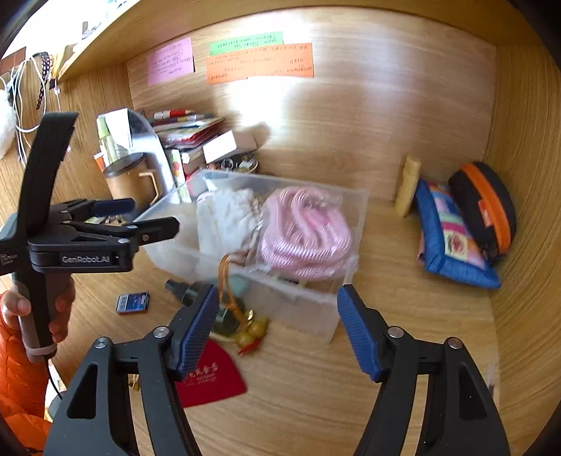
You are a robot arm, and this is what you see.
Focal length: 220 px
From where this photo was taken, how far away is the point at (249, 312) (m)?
0.212 metres.
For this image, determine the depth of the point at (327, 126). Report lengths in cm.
34.0 centimetres.
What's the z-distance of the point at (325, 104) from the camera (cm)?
31.8 centimetres.
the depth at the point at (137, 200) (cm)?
33.9 centimetres.
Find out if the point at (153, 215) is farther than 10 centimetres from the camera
Yes.
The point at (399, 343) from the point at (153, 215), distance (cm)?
29.7 centimetres.
